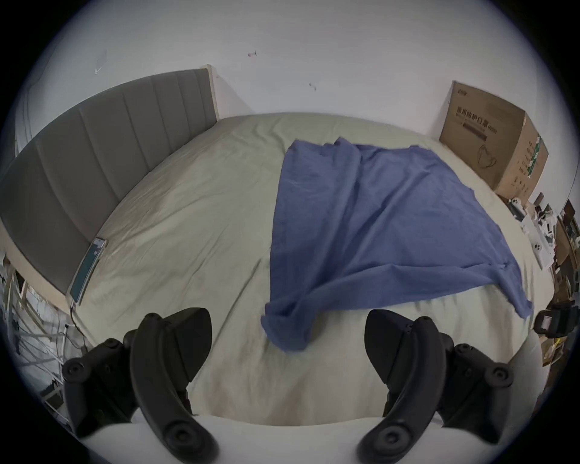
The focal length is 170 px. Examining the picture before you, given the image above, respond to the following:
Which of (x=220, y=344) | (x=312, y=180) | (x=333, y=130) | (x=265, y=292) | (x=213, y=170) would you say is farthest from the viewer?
(x=333, y=130)

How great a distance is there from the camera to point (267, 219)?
0.27 meters

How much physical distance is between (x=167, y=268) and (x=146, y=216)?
175 mm

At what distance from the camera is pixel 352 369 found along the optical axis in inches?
5.06

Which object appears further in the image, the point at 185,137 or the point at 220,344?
the point at 185,137

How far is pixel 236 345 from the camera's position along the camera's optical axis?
5.74 inches

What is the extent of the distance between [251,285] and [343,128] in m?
0.69

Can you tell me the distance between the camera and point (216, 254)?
223 millimetres

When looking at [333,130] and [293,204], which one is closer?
[293,204]

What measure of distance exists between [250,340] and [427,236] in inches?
11.60

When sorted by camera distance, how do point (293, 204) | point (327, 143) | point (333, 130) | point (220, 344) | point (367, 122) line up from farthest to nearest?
point (367, 122) → point (333, 130) → point (327, 143) → point (293, 204) → point (220, 344)

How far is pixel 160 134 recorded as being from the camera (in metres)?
0.45

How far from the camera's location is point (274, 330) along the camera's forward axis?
5.82 inches

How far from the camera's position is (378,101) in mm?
721

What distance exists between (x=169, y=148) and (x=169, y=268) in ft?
1.92

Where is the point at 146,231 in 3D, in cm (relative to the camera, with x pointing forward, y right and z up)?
(25.4, -27.6, 0.2)

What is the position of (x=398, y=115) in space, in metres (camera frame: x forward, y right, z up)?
(0.758, 0.668, 0.722)

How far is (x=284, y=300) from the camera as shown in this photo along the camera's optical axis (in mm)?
170

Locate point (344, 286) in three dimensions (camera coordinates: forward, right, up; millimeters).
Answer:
(149, 50, -50)

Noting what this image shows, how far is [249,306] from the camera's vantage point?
0.575ft

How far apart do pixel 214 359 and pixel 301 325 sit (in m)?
0.10

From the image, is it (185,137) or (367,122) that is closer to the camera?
(185,137)

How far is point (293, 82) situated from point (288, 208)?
35.68 inches
